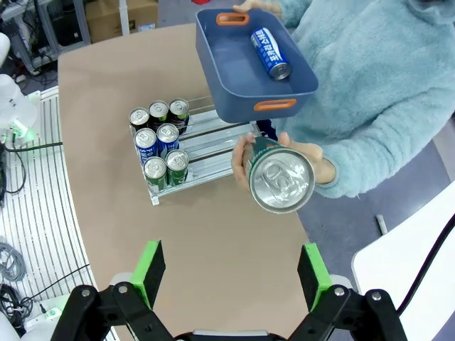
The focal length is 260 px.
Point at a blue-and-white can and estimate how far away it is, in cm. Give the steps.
Position in the image: (168, 131)
Edges: (159, 142), (178, 139)
Size in the image = √((178 - 159)² + (142 - 139)²) = 19 px
Actual size ≈ 4.5 cm
Distance from the camera = focal length × actual size / size in the image = 260 × 4.5 / 19 = 61.6 cm
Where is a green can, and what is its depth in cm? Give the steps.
Position in the image: (178, 158)
Edges: (167, 168), (187, 168)
Size in the image = 187 - 167 = 20 px
Actual size ≈ 4.5 cm
Distance from the camera = focal length × actual size / size in the image = 260 × 4.5 / 20 = 58.5 cm
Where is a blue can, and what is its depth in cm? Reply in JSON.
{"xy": [275, 63], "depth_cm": 50.5}
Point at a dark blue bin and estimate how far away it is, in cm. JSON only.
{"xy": [234, 55], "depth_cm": 55.7}
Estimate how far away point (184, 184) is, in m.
0.691
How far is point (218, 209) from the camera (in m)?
0.692
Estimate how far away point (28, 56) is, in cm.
141.1
